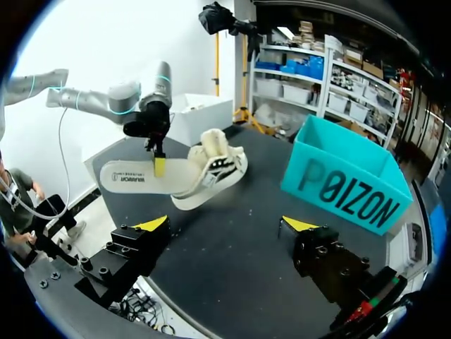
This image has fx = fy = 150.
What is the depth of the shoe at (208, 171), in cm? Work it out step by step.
Real span ~ 20.4 cm
Edges: (179, 208), (230, 146)
Span in pixels = sqrt((230 - 179)**2 + (208 - 146)**2) = 80 px
Distance = focal length * real span / span in pixels = 150 * 20.4 / 80 = 38.2 cm
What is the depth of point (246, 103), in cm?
243.4
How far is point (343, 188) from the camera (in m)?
0.272
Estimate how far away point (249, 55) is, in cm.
172.8
